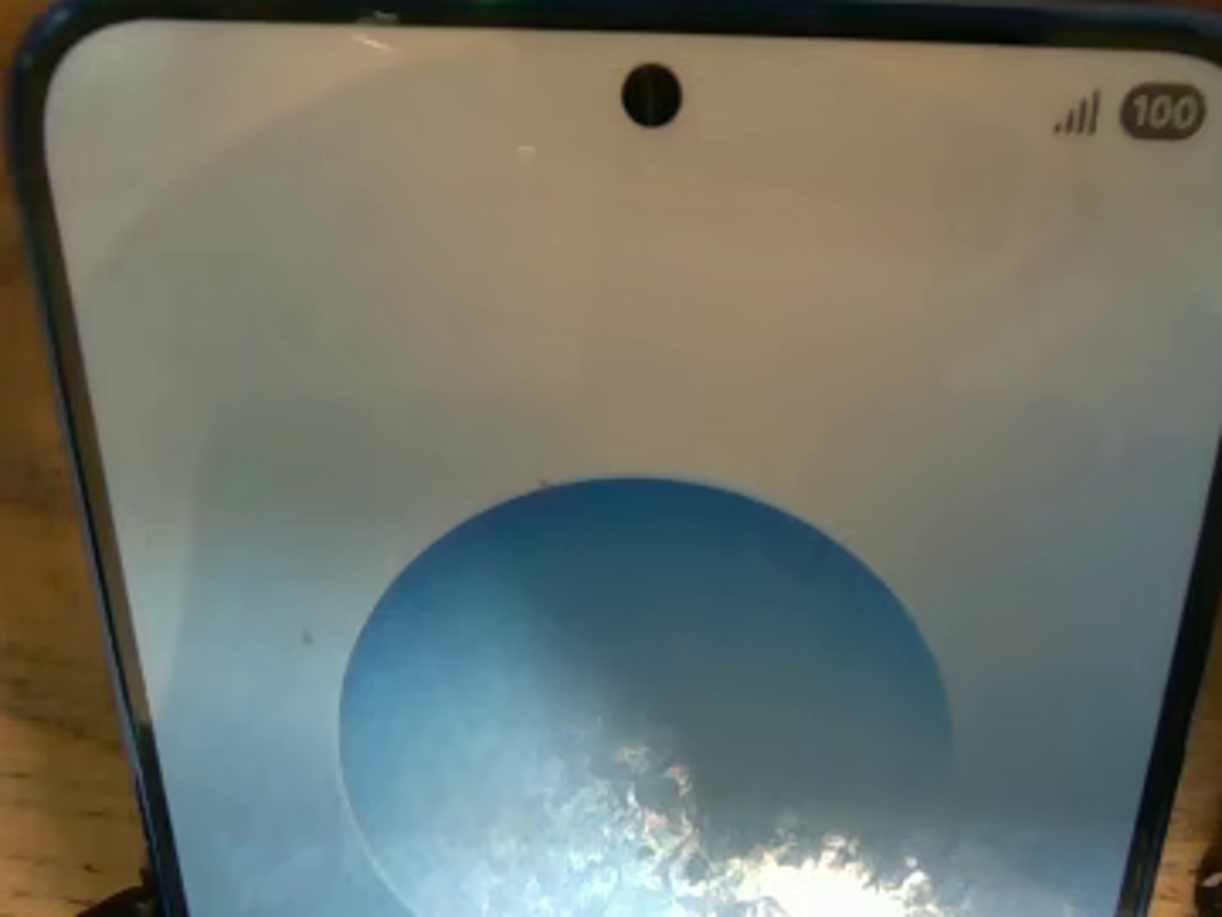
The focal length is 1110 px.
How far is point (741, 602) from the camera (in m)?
0.077
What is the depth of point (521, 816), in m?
0.084
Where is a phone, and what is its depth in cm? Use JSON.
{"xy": [667, 337], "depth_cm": 7.1}
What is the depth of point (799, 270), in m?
0.069
